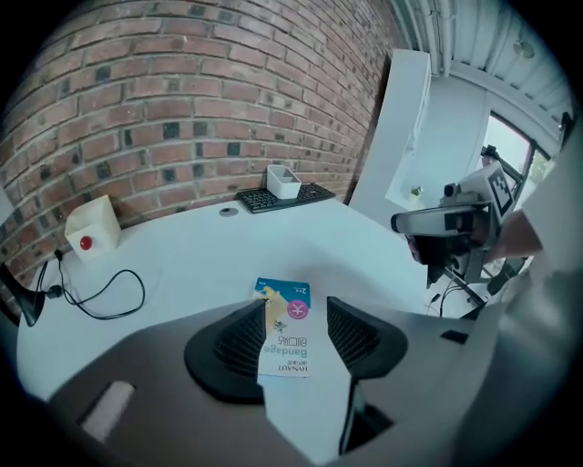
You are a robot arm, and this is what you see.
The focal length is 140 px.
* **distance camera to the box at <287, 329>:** 0.158m
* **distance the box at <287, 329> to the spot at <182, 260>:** 0.233m
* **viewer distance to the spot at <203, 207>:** 0.391m
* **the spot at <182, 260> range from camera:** 0.226m
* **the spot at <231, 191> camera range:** 0.451m
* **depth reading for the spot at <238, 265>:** 0.249m
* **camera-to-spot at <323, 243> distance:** 0.351m
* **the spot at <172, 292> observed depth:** 0.173m
